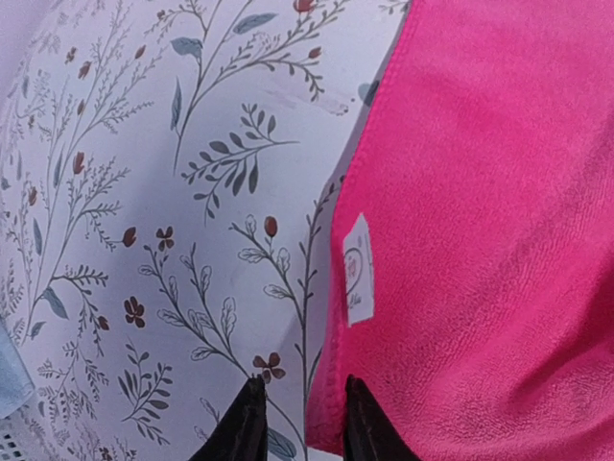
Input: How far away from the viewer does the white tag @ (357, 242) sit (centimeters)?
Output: That's 11.5 cm.
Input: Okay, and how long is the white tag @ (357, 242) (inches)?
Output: It measures roughly 1.4 in.
